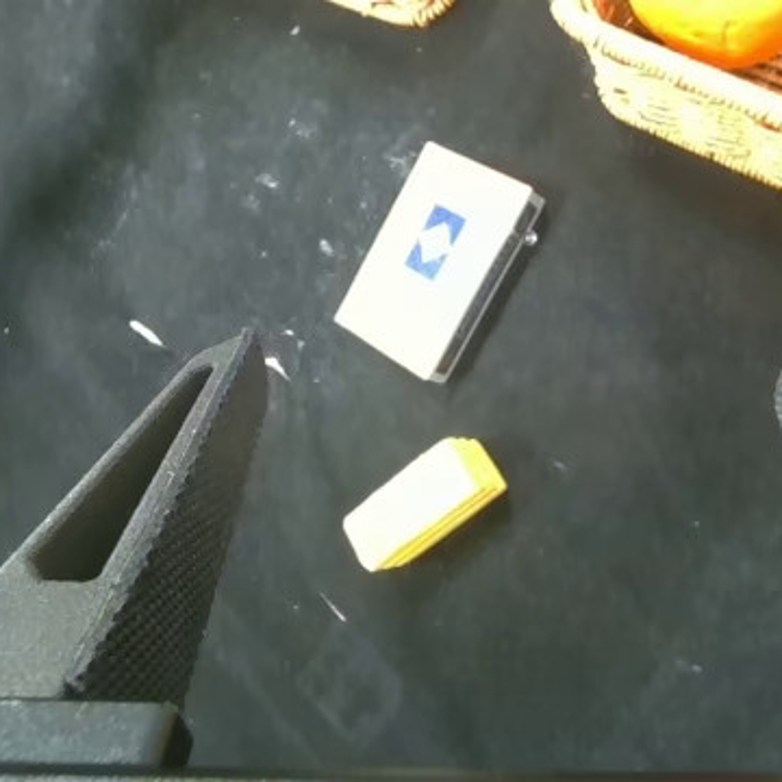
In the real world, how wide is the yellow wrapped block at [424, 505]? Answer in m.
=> 0.035 meters
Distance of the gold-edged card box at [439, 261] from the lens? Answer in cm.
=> 32.8 centimeters
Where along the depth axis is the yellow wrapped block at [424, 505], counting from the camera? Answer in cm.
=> 30.0 centimeters
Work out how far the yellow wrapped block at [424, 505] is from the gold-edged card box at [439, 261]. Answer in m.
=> 0.112 meters
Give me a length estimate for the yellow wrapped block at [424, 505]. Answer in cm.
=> 7.2 centimeters
